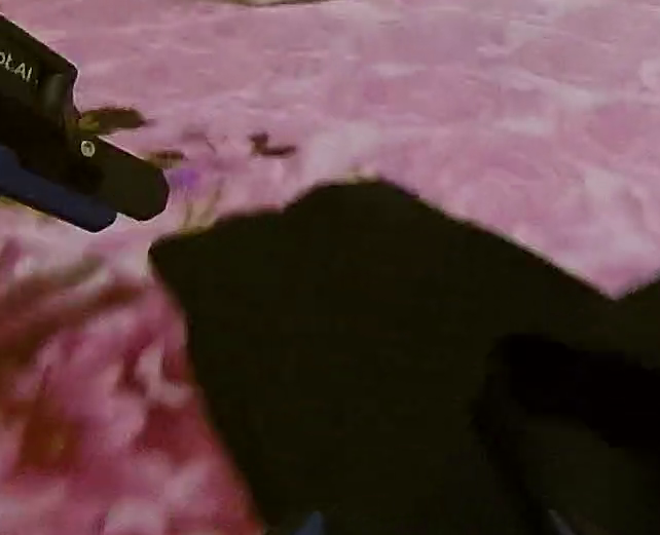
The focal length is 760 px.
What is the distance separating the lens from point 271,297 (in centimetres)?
23.6

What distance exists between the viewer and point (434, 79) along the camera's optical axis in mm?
447

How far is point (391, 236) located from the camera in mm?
260

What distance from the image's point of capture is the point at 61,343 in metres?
0.244

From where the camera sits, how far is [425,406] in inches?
7.62

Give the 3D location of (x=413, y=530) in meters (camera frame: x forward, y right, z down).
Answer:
(0.163, 0.018, 0.058)

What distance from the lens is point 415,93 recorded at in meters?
0.427

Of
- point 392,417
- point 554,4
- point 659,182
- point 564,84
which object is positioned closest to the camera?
point 392,417

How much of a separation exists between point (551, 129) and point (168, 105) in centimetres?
20.7

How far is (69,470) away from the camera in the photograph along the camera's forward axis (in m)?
0.201

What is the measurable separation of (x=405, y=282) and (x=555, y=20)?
41.4 cm

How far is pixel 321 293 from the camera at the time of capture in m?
0.236

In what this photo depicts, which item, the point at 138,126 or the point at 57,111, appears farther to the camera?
the point at 138,126

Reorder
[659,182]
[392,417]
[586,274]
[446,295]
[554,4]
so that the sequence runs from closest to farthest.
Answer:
[392,417] < [446,295] < [586,274] < [659,182] < [554,4]

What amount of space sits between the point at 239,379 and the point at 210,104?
23.3cm

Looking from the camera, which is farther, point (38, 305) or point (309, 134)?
point (309, 134)

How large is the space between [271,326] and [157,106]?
0.220 metres

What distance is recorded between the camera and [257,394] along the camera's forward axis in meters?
0.202

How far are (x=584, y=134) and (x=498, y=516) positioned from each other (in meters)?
0.280

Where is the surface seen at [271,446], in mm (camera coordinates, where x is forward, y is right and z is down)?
(186, -15, 44)

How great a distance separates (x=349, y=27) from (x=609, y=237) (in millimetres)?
292

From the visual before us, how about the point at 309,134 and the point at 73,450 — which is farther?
the point at 309,134

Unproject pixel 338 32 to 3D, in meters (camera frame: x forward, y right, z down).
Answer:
(0.515, 0.004, -0.164)
